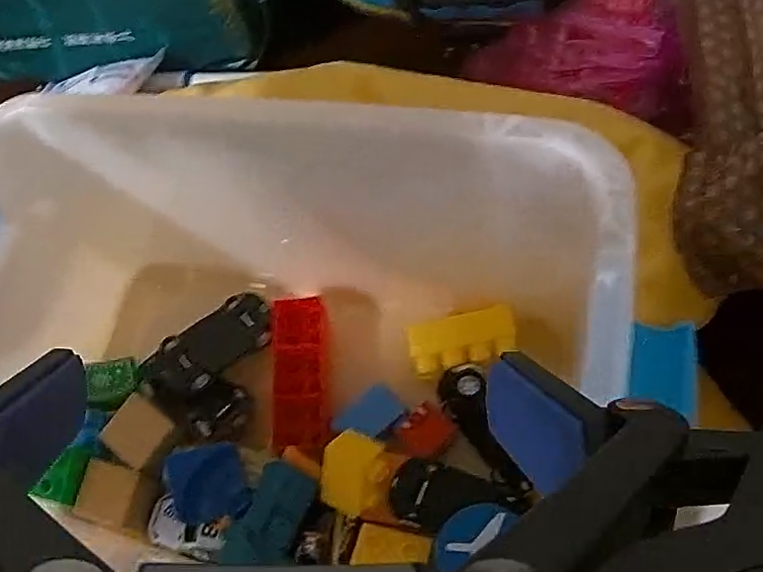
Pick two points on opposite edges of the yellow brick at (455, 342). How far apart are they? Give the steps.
Actual size ≈ 4.9 cm
Edges: (411, 356), (515, 324)
Size in pixels = √((515 - 411)² + (356 - 324)²) = 109 px
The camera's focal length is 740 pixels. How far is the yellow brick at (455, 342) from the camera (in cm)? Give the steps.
Depth = focal length · actual size / size in pixels = 740 · 4.9 / 109 = 33.3 cm
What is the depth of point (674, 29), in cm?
31.6
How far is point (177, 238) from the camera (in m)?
0.38
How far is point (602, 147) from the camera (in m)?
0.22
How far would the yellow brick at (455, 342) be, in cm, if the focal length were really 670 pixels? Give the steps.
Depth = focal length · actual size / size in pixels = 670 · 4.9 / 109 = 30.1 cm
